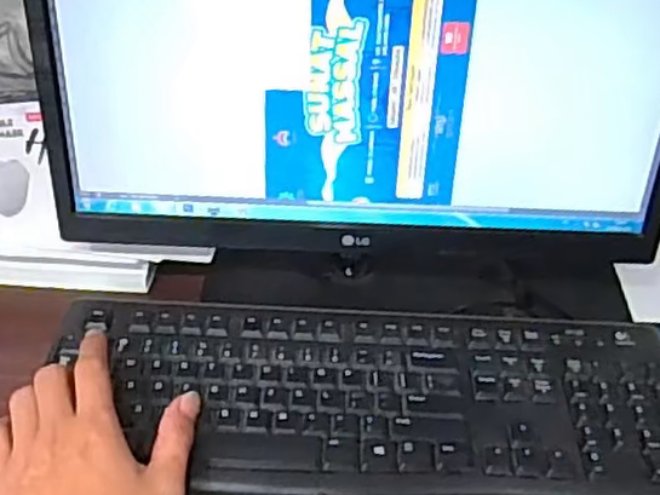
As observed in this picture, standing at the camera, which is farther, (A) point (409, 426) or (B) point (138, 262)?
(B) point (138, 262)

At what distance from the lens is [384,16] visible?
497 millimetres

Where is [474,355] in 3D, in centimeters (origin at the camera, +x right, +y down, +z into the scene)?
(10.1, 7.6, 57.3)

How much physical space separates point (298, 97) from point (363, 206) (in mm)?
94

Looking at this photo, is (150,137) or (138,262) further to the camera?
(138,262)

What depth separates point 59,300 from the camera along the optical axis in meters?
0.624

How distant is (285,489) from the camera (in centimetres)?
49.2

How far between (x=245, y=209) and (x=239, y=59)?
111 millimetres

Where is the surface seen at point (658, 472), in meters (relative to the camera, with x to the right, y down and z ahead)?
(0.203, 0.139, 0.507)

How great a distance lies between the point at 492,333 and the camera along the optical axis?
58.9 cm

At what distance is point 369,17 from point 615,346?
11.69 inches

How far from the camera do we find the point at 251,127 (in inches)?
21.28

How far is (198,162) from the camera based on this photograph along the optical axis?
0.557 m

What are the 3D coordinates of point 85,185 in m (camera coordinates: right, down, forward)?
(-0.177, -0.045, 0.565)

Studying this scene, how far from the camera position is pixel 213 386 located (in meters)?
0.542

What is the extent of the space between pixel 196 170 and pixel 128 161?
0.159 ft

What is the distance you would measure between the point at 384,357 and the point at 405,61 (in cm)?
20.6

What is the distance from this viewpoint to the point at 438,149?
1.790 ft

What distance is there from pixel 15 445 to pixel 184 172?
21.4cm

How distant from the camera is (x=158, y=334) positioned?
1.893 ft
